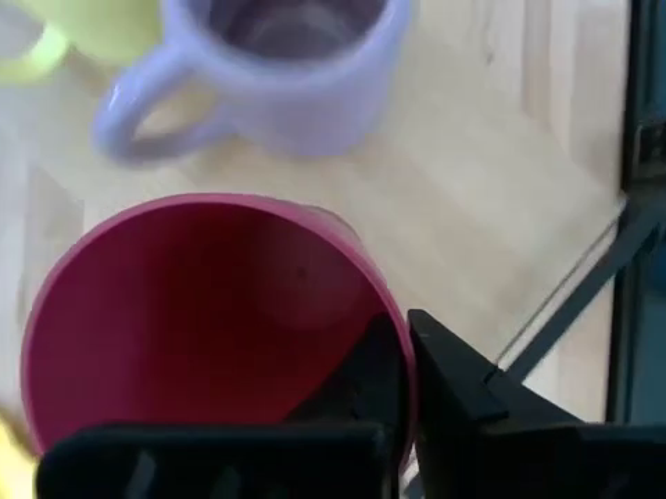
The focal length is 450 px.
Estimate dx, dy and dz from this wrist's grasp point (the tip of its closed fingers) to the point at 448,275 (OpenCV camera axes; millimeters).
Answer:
(51, -6, 137)

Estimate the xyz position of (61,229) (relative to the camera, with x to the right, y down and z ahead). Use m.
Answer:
(-0.236, -0.017, 0.396)

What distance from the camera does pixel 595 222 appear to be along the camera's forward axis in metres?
0.246

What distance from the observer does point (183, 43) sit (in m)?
0.143

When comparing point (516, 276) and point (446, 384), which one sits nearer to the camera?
point (446, 384)

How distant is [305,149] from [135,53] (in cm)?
9.5

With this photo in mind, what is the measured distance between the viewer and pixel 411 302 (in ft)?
0.810

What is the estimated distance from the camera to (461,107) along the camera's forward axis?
0.245 m

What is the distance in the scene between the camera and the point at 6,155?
39.4 centimetres

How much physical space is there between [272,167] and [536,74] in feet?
0.916

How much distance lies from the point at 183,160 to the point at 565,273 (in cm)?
22.0

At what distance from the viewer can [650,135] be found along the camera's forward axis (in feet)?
1.179

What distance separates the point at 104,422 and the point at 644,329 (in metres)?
0.455

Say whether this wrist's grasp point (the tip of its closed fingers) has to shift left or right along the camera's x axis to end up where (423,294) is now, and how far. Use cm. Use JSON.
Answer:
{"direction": "right", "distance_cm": 3.7}

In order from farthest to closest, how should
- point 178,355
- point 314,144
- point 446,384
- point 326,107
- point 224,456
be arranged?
point 314,144 > point 326,107 > point 178,355 > point 446,384 > point 224,456

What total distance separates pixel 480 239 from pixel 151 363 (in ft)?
0.599

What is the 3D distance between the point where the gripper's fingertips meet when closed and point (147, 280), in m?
0.066

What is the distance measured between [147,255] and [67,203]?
0.337m

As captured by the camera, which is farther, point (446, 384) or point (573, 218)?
point (573, 218)

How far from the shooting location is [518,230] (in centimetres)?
24.6

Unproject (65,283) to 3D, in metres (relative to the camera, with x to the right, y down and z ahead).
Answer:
(-0.055, 0.007, 0.094)

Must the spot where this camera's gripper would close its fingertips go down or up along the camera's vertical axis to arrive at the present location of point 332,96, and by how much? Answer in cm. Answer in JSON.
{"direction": "up", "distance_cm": 7.4}

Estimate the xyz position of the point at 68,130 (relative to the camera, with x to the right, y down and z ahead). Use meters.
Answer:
(-0.143, -0.064, 0.247)

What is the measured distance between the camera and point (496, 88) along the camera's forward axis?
0.803 ft

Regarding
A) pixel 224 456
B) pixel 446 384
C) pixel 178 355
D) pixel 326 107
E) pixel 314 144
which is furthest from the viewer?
pixel 314 144

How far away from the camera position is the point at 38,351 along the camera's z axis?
92 mm

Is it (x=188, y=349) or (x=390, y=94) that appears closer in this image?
(x=188, y=349)
